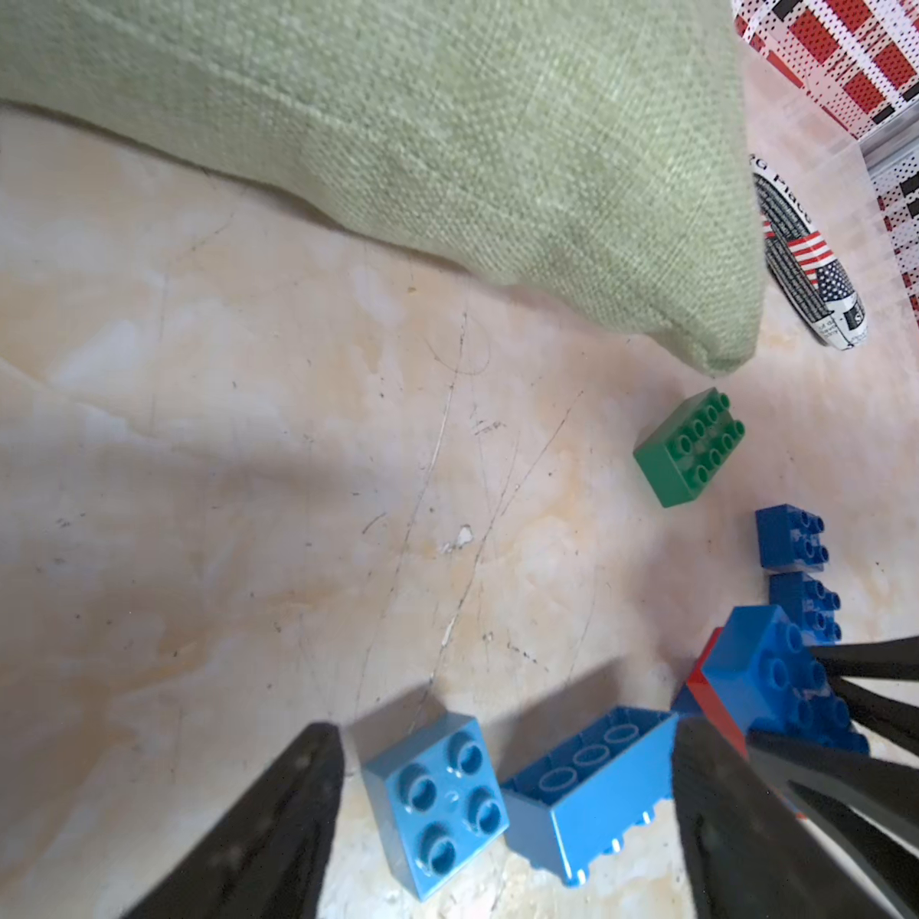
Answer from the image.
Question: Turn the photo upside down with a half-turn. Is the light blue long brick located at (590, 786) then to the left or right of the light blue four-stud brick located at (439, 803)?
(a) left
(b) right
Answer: (a)

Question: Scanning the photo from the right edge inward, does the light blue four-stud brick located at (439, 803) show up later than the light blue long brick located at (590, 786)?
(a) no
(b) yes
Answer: (b)

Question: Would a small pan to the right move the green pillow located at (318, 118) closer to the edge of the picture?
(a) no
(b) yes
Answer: (b)

